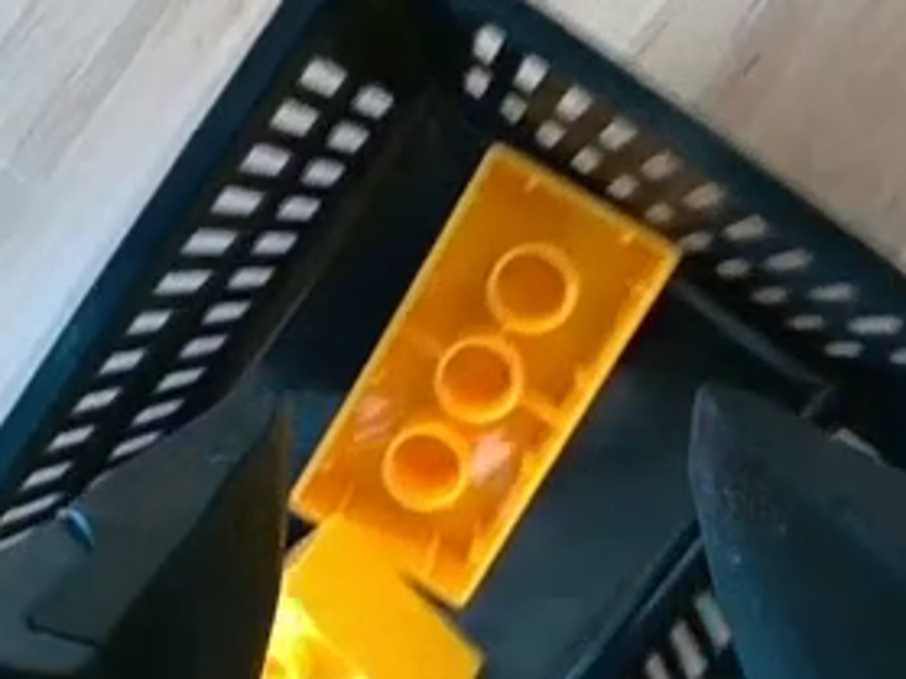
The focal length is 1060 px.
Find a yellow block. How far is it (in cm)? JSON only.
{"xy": [375, 667], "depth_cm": 14.6}
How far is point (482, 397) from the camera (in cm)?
16.0
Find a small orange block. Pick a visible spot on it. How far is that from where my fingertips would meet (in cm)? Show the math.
Where the fingertips would meet: pixel (511, 441), depth ≈ 11.0 cm
Small orange block: pixel (540, 284), depth ≈ 15.7 cm
Ahead = object depth − fingertip depth = 15.7 − 11.0 = 4.7 cm
Right of the fingertips ≈ 0.9 cm
Down from the fingertips ≈ -1.5 cm
Distance = √(ahead² + right² + down²) = √(4.7² + 0.9² + (-1.5)²) = 5.0 cm
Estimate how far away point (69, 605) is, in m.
0.06
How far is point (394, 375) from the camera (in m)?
0.16
